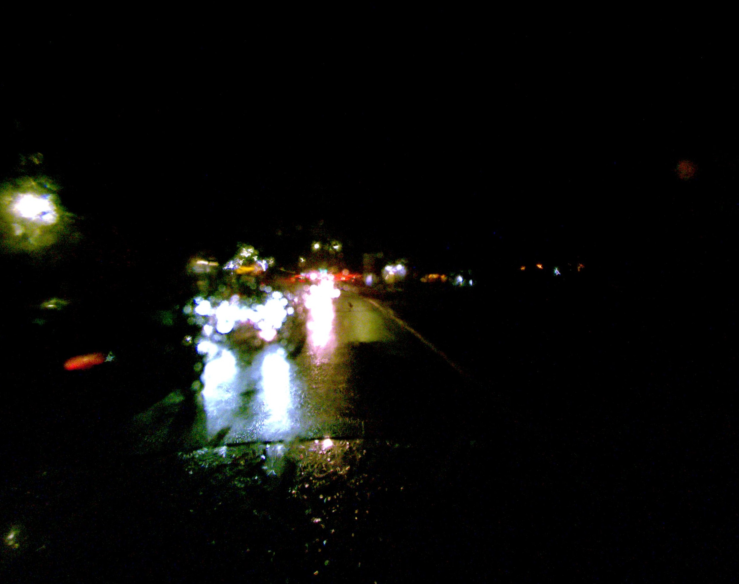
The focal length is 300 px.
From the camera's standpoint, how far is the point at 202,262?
70.6 feet

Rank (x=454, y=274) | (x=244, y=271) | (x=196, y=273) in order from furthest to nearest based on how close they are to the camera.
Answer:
(x=454, y=274) → (x=196, y=273) → (x=244, y=271)

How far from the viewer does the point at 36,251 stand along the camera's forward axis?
423 inches

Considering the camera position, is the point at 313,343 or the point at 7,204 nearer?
the point at 313,343

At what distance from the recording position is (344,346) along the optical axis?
8.05 meters

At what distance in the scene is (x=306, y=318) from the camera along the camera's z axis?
1410 cm

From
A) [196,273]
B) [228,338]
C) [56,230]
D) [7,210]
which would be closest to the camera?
[228,338]

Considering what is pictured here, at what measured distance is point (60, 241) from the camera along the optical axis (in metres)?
11.6

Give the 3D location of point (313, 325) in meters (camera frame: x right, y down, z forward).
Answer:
(-2.20, 1.32, 11.74)

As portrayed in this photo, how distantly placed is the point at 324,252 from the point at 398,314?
67291 millimetres

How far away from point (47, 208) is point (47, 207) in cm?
29

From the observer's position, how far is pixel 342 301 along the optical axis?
25641mm

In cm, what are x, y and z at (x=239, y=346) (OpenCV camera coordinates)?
(-373, 156, 854)

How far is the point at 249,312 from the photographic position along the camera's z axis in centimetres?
871

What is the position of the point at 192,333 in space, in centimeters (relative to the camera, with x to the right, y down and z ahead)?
(-266, 62, 445)

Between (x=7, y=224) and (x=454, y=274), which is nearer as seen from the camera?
(x=7, y=224)

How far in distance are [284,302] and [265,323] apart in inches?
53.0

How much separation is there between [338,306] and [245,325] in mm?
11620

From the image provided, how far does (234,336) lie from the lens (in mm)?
8583

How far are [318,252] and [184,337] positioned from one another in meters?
76.7

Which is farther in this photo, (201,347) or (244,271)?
(244,271)

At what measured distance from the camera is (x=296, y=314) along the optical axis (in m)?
12.1

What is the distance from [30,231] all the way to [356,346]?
12817 millimetres
